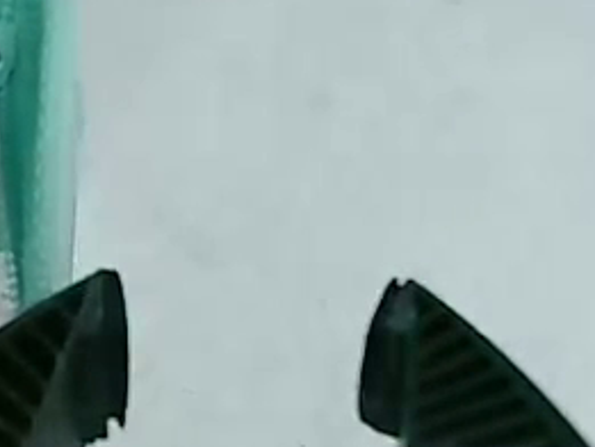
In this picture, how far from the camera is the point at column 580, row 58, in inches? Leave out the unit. 15
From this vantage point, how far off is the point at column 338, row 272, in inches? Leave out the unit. 14
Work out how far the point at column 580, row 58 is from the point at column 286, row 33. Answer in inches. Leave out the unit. 4
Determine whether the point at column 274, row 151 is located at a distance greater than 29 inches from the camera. No.
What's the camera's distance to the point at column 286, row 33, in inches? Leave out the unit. 14
